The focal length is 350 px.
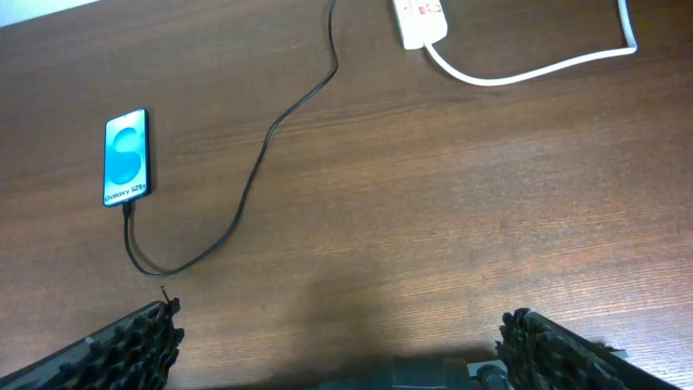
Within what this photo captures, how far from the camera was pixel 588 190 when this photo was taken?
0.408 metres

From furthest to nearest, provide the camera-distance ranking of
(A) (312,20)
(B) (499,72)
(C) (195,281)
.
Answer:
(A) (312,20)
(B) (499,72)
(C) (195,281)

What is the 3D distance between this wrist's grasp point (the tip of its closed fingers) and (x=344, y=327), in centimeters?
32.8

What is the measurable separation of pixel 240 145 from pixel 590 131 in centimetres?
46.8

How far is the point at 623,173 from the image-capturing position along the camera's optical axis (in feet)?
1.337

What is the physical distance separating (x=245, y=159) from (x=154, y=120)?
0.192m

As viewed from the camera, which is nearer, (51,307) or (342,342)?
(342,342)

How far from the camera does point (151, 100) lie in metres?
0.592

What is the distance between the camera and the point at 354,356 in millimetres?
388

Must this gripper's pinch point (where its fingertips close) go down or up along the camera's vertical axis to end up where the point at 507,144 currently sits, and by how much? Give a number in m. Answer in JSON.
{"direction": "up", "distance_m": 0.098}

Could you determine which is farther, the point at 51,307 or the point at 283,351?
the point at 51,307

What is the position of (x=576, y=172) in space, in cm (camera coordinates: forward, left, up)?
(41.8, -27.9, 2.6)

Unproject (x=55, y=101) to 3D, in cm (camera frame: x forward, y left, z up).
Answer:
(63.6, 52.6, 17.0)

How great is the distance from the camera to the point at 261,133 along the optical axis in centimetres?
52.3

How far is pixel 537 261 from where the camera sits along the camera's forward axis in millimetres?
390

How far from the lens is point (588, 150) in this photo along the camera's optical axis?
425 millimetres

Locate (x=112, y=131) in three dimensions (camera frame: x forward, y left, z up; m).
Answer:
(0.570, 0.378, 0.103)

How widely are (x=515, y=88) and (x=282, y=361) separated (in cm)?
45.8

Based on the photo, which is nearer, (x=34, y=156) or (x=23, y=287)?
(x=23, y=287)

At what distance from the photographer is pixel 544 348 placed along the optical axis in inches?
3.08

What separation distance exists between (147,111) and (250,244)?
315 mm

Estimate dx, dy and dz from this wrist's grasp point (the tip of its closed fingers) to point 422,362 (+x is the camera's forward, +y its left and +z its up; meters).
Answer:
(0.280, -0.085, -0.145)

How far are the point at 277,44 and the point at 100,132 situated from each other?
33.3cm

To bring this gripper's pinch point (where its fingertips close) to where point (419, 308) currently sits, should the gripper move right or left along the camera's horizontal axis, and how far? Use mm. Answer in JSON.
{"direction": "right", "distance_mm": 86}

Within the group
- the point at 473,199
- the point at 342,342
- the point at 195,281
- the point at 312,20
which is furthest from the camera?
the point at 312,20

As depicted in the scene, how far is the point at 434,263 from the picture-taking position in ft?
1.342

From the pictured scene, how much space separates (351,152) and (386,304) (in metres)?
0.205
